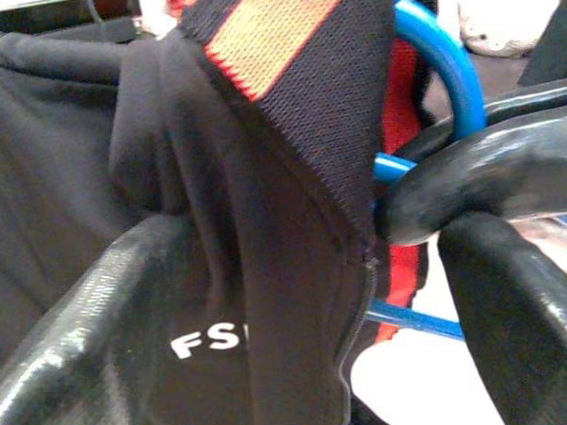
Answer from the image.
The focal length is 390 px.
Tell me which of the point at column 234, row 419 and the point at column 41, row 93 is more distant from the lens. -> the point at column 234, row 419
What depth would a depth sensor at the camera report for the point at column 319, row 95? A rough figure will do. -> 70mm
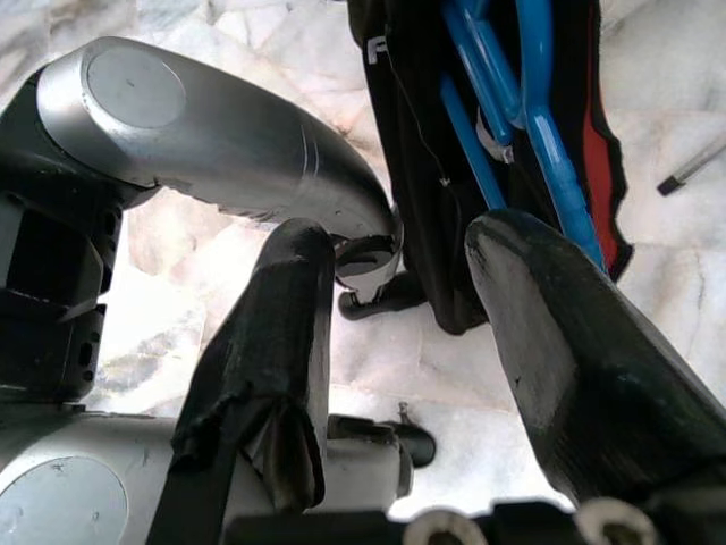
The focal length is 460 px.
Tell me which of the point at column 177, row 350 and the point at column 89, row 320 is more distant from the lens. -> the point at column 177, row 350
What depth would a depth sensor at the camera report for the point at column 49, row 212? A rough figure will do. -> 231mm
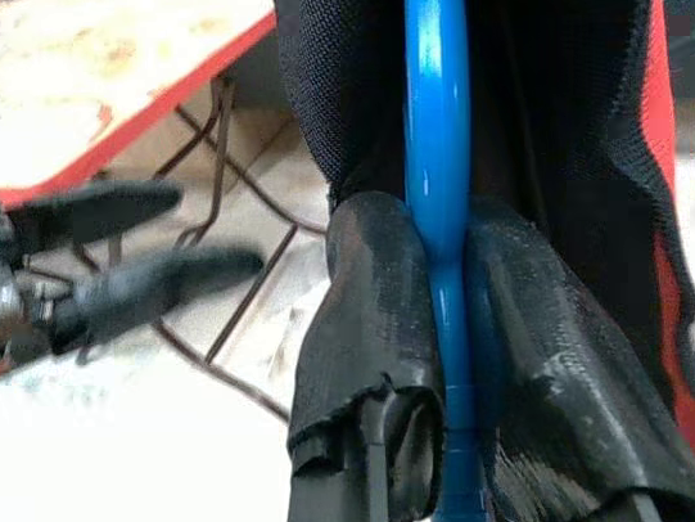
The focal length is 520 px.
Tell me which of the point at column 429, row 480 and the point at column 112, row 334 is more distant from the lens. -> the point at column 112, row 334
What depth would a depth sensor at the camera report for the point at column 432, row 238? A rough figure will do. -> 77mm
